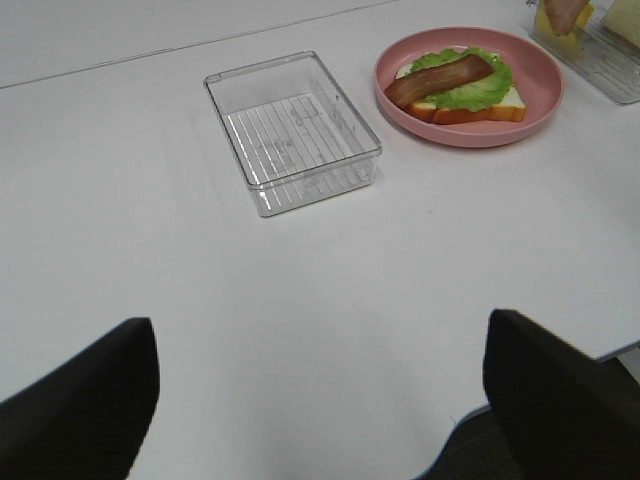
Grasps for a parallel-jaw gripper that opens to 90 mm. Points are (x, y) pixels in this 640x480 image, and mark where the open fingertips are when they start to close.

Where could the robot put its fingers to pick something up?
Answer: [[310, 105], [344, 86]]

